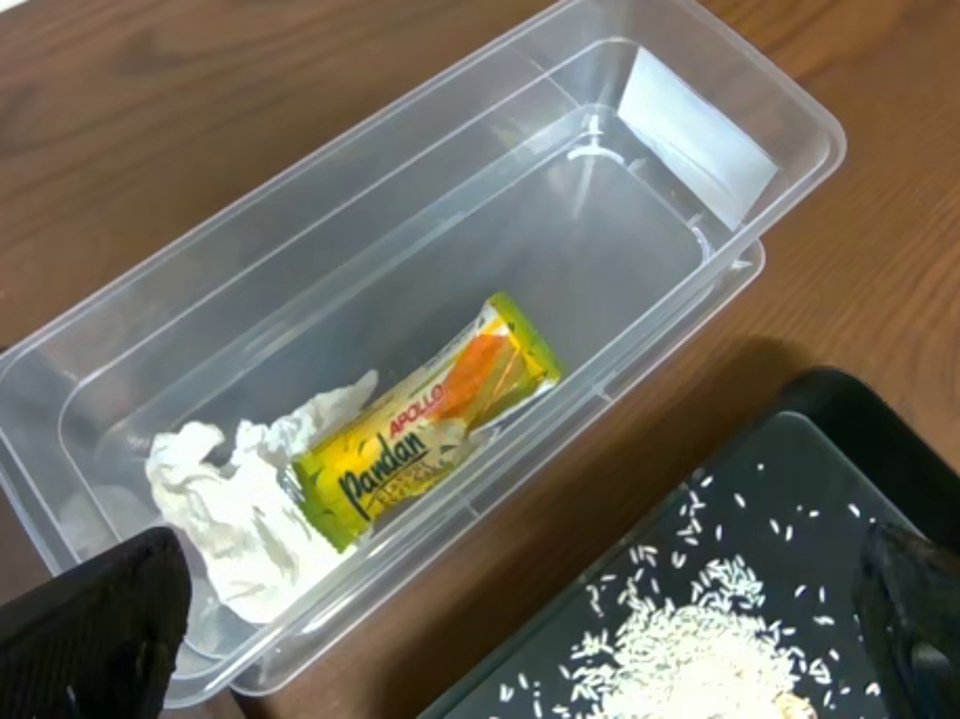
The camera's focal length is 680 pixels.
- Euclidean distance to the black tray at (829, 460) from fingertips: 27.7 centimetres
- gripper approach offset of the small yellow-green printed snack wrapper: 18.2 centimetres
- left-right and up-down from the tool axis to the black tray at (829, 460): right by 15.3 centimetres, then down by 11.6 centimetres
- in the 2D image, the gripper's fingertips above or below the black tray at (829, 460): below
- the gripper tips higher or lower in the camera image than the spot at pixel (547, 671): higher
